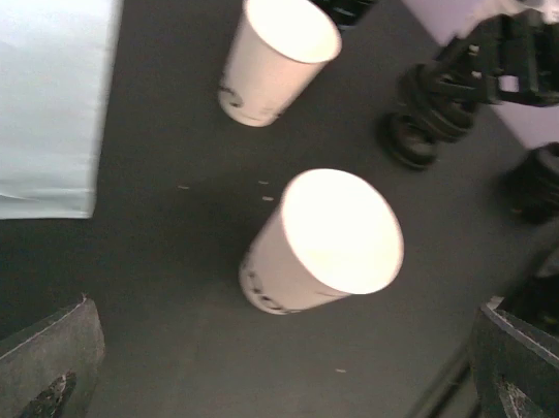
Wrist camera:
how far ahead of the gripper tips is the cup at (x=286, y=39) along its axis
33.8 centimetres
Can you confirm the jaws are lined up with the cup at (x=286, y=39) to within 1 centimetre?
no
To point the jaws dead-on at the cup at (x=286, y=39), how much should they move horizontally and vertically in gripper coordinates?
0.3 centimetres to the left, then 3.4 centimetres up
